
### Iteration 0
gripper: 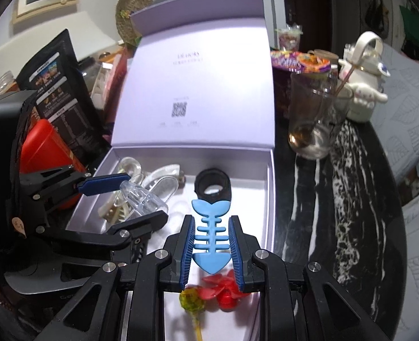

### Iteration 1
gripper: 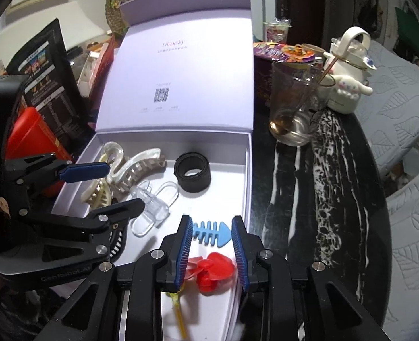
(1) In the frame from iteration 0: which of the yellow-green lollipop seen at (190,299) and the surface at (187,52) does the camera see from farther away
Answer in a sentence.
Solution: The surface at (187,52) is farther.
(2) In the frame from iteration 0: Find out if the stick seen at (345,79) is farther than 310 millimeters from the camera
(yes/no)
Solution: No.
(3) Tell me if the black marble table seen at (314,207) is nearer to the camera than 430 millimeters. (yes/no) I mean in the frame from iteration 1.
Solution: Yes.
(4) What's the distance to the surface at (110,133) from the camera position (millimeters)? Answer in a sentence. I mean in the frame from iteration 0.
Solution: It's 298 millimeters away.
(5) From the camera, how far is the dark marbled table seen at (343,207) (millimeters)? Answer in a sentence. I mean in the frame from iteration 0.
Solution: It's roughly 170 millimeters from the lens.
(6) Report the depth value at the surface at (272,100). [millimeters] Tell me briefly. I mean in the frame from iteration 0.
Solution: 174 millimeters from the camera.
